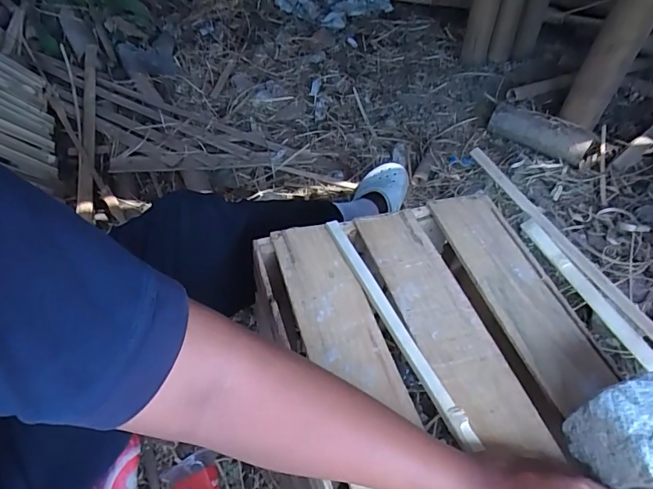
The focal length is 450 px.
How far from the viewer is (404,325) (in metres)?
0.522

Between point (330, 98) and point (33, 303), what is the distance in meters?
1.185

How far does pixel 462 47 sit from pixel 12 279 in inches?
61.26

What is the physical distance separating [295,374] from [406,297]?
26.3cm

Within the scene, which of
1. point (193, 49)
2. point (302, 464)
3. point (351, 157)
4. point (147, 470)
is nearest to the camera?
point (302, 464)

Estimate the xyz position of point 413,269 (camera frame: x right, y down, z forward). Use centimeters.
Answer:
(11.3, 3.3, 57.6)

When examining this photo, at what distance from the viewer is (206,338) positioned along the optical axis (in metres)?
0.283

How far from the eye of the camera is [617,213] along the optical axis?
104.9cm

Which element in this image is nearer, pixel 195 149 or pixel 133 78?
pixel 195 149

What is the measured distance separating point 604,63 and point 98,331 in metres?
1.233

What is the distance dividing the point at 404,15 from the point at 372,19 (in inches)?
4.61

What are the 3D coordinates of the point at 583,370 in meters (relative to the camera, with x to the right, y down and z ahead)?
(0.289, 0.142, 0.501)

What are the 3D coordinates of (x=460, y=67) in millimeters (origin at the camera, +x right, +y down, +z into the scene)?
(442, -583, 1463)

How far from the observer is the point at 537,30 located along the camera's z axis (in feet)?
4.907

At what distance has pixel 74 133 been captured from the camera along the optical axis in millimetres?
1080

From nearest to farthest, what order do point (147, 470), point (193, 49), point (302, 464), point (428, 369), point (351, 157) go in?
point (302, 464) → point (428, 369) → point (147, 470) → point (351, 157) → point (193, 49)

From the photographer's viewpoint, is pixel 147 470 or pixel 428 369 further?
pixel 147 470

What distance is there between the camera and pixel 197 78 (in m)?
1.334

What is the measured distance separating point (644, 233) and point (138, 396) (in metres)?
1.139

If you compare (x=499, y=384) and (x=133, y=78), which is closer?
(x=499, y=384)

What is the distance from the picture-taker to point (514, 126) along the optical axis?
1179mm

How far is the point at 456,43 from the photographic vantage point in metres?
1.523

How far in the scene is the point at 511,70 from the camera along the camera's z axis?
1421 millimetres
